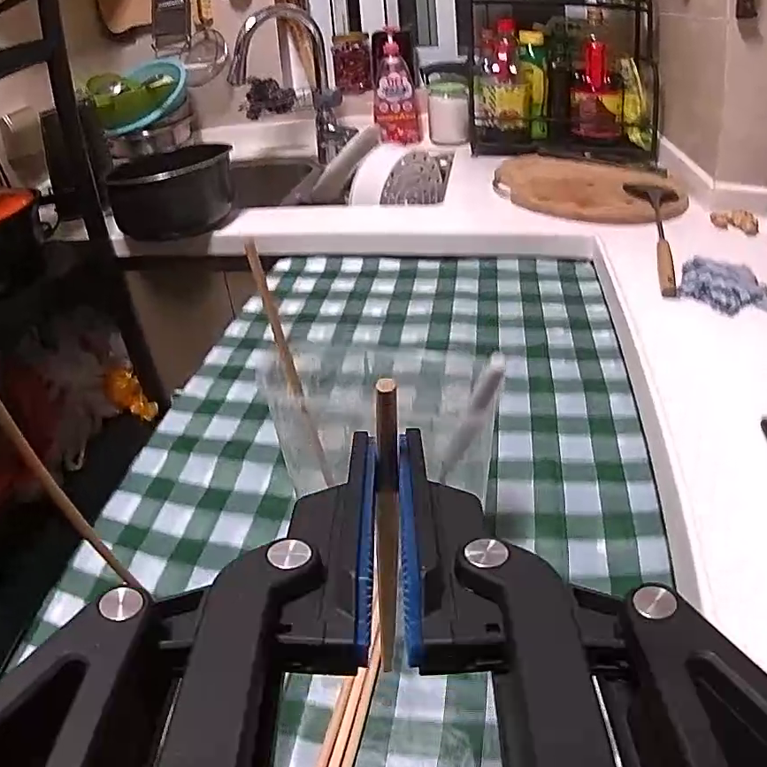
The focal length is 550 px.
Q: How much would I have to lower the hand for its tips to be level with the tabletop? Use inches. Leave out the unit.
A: 10.3
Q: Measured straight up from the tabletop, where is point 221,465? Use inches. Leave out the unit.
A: 0.0
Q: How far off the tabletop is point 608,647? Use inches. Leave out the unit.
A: 11.4
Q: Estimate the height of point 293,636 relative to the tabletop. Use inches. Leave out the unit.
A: 11.4
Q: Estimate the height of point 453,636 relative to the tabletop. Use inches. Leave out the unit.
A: 11.4
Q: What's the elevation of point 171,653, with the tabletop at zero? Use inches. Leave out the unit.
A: 11.4
